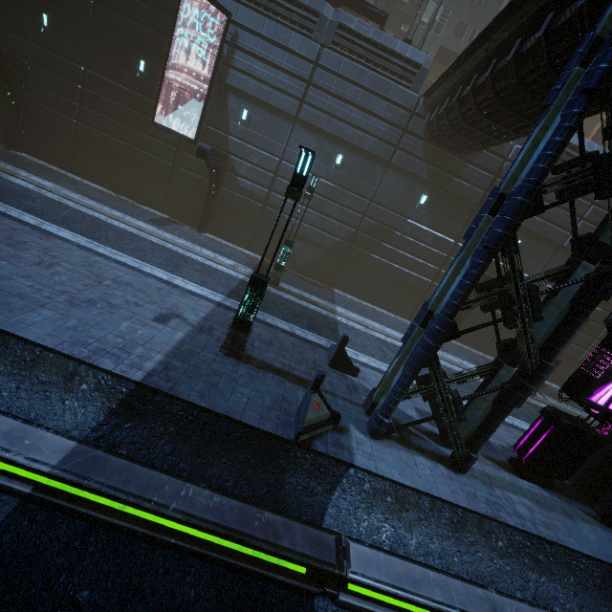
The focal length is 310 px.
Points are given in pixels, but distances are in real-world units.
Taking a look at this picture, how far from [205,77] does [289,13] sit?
558cm

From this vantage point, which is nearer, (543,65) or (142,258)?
(543,65)

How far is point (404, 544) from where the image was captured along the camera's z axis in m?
6.63

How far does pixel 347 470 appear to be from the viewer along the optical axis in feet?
22.7

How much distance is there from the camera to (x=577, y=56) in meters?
6.04

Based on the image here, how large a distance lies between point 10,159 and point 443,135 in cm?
2321

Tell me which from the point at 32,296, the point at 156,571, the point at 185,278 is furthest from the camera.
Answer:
the point at 185,278

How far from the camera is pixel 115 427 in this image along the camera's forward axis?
620 centimetres

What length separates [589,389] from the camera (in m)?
8.36

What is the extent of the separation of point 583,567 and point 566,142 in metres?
9.73

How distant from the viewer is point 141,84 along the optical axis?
17.5 metres

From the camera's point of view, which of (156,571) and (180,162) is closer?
(156,571)

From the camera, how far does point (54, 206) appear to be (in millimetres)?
13367

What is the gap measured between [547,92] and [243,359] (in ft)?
38.4

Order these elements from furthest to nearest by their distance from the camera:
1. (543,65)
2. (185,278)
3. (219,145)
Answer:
(219,145) → (185,278) → (543,65)

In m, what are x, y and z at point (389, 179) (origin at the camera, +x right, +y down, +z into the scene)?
(5.05, -7.65, 18.48)

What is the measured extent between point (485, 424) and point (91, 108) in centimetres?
2490

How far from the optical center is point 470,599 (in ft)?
18.5

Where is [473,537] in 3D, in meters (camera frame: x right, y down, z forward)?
(3.90, 5.39, 7.11)

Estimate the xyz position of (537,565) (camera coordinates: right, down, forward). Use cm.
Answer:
(548, 613, 723)

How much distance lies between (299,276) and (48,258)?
12.8m

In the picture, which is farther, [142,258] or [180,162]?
[180,162]

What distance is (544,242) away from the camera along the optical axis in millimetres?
19203
